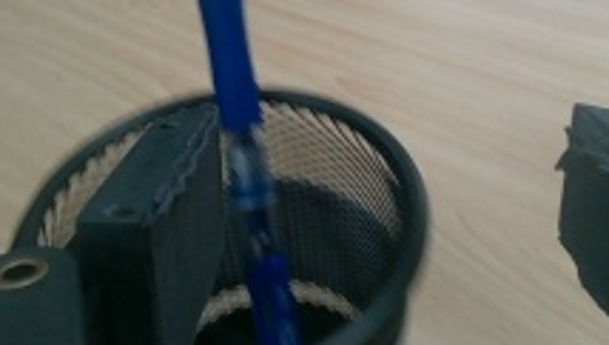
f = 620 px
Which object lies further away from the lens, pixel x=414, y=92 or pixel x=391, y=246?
pixel x=414, y=92
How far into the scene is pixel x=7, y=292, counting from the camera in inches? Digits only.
2.5
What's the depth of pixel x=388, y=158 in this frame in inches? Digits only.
5.8
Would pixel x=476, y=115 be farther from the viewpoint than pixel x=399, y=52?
Nope
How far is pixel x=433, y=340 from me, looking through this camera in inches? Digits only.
8.7
